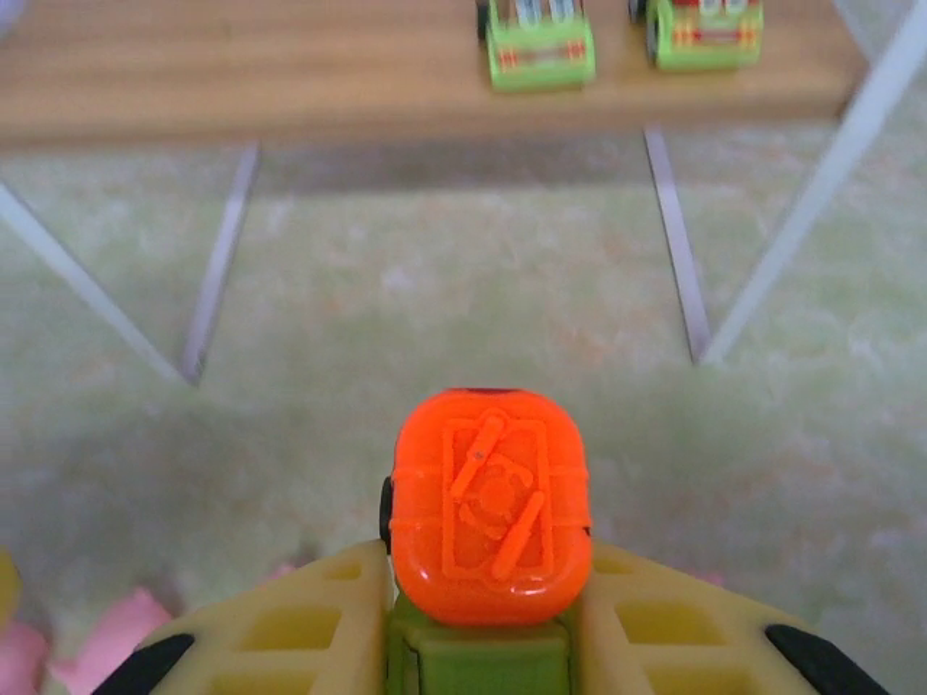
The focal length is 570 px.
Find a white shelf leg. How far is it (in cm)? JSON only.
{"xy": [895, 68], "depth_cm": 15.1}
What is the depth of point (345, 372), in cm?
30.7
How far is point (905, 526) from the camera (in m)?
0.253
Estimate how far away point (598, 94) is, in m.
0.166
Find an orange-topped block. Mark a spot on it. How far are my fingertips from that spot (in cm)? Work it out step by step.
Where the fingertips would meet: pixel (478, 569), depth ≈ 9.3 cm
Orange-topped block: pixel (490, 521), depth ≈ 6.7 cm
Forward = object depth - fingertip depth = 6.7 - 9.3 = -2.6 cm
Right of the fingertips ≈ 0.1 cm
Down from the fingertips ≈ -1.6 cm
Total distance = √(forward² + right² + down²) = √((-2.6)² + 0.1² + (-1.6)²) = 3.1 cm
